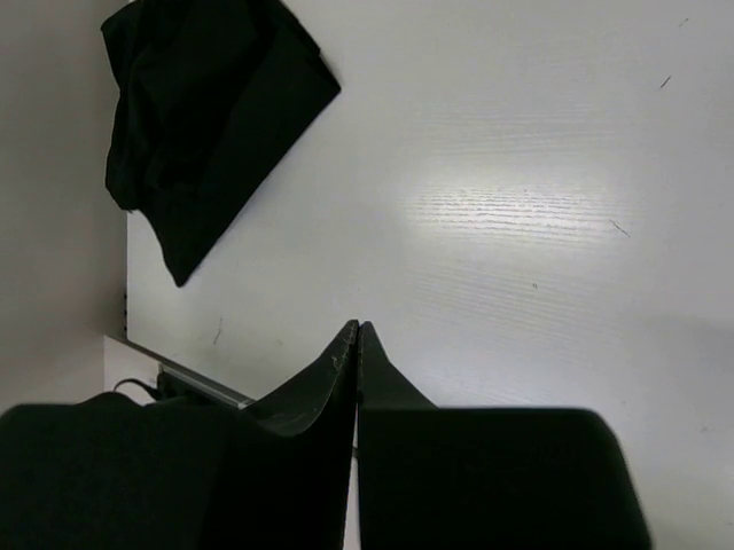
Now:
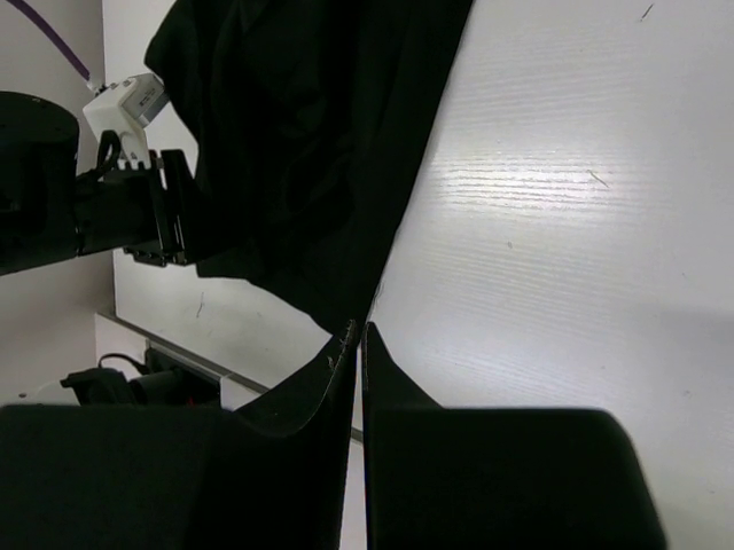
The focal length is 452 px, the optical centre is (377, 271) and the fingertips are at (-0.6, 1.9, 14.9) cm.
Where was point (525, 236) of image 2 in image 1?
[535, 265]
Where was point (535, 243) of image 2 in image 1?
[545, 272]
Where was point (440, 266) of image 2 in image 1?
[452, 292]
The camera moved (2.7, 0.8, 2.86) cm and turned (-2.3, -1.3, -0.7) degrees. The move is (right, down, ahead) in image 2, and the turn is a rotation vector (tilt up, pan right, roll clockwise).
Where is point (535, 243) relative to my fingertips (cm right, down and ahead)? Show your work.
In image 1: (545, 272)
Lens distortion: small
Corrected for the turn = (545, 272) rotated by (2.3, 1.3, 0.7) degrees = (557, 256)
Parallax in x = 557 - 535 = 22 px
Pixels from centre = 557 - 377 = 180 px
Depth = (focal length * move right - pixels from centre * move ahead) / parallax = (452 * 2.7 - 180 * 2.86) / 22 = (1220.4 - 514.8) / 22 = 705.6 / 22 = 32.1 cm
Right of the camera = (x - centre x) * depth / focal length = (535 - 377) * 32.1 / 452 = 11.2 cm
Down from the camera = (y - centre y) * depth / focal length = (243 - 271) * 32.1 / 452 = -2.0 cm
Offset = (right, down, depth) - fingertips = (11.2, -2.0, 32.1) - (-0.6, 1.9, 14.9) = (11.8, -3.9, 17.2) cm
Is that point where the fingertips would close? no
